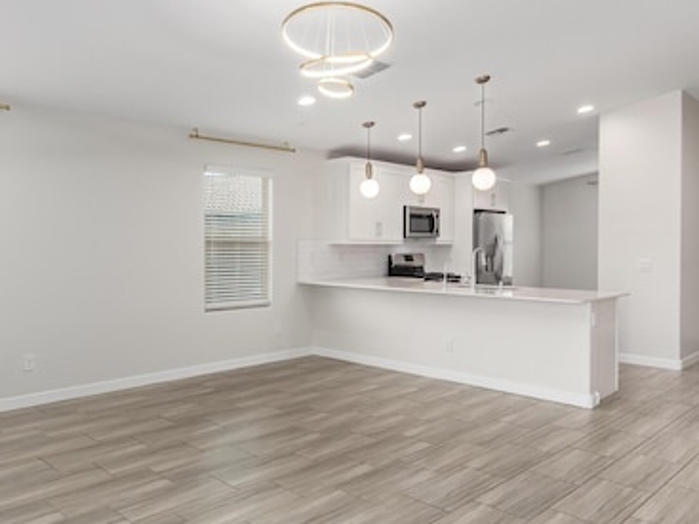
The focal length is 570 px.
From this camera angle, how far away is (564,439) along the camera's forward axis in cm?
417

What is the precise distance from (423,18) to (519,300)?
2.59 m

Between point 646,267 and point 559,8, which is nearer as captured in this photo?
point 559,8

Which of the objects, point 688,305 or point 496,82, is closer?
point 496,82

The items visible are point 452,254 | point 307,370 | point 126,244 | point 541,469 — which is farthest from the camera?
point 452,254

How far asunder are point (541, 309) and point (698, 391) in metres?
1.68

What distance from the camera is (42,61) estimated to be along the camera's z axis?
3678mm

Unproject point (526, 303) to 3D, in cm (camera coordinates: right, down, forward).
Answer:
(156, 37, 535)

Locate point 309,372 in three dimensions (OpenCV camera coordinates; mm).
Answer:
(-449, 1170, 6115)

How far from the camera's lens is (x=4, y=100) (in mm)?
4294

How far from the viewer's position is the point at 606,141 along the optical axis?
7.00 m

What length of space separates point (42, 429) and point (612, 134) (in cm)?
658

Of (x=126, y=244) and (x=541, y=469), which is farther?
(x=126, y=244)

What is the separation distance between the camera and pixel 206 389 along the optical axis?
5.28 meters

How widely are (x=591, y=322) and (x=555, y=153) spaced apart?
4.44 m

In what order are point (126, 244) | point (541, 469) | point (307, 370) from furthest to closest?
1. point (307, 370)
2. point (126, 244)
3. point (541, 469)

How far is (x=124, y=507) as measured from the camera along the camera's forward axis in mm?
2883

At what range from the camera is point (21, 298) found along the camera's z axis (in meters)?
4.48

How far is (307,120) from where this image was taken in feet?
19.1

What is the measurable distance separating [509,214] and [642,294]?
3.07 meters

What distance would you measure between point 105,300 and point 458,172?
5.89 m

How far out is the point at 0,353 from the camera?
14.4 ft

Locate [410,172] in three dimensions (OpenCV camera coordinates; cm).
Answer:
(77, -119, 768)
